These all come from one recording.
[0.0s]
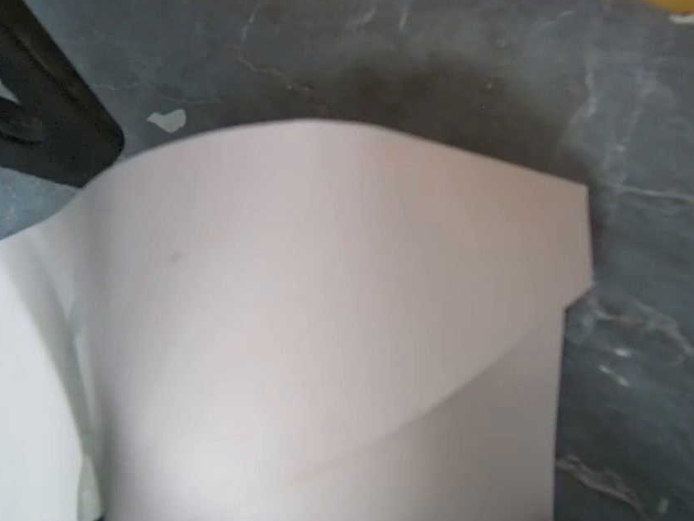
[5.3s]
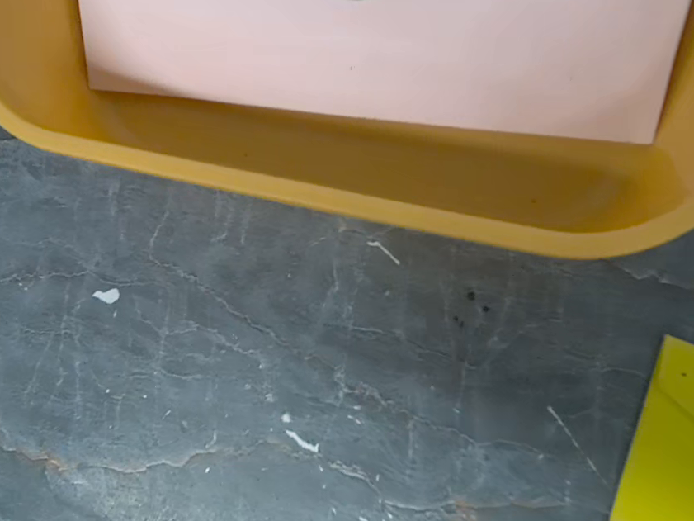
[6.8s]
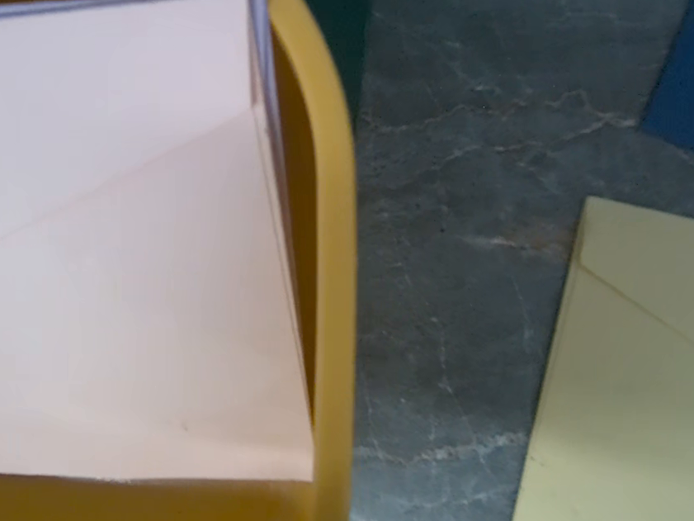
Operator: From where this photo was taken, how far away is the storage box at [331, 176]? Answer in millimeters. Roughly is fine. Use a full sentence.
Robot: The storage box at [331, 176] lies at roughly 83 mm from the camera.
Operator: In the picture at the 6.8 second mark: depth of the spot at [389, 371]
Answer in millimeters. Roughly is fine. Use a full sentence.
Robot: By my estimate, the spot at [389, 371] is 153 mm from the camera.
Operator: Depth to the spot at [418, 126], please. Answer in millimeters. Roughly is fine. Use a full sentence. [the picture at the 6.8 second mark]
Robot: Relative to the camera, the spot at [418, 126] sits at a depth of 151 mm.
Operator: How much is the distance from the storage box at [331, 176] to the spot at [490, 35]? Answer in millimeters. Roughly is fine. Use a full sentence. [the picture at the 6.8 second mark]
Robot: The spot at [490, 35] lies at a distance from the storage box at [331, 176] of about 89 mm.
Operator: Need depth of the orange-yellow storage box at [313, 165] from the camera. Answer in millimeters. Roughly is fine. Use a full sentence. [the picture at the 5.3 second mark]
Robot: The z-distance from the camera to the orange-yellow storage box at [313, 165] is 222 mm.
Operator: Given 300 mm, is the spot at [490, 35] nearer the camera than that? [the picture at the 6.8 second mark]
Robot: yes
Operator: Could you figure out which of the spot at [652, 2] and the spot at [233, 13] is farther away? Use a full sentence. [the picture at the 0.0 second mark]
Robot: Measured from the camera, the farther of the spot at [652, 2] and the spot at [233, 13] is the spot at [233, 13].
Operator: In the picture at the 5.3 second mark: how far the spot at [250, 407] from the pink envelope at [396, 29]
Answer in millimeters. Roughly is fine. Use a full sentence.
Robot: From the spot at [250, 407] to the pink envelope at [396, 29] it is 142 mm.
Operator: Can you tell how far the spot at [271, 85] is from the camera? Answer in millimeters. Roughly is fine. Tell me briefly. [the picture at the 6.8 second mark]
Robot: The spot at [271, 85] sits 88 mm from the camera.
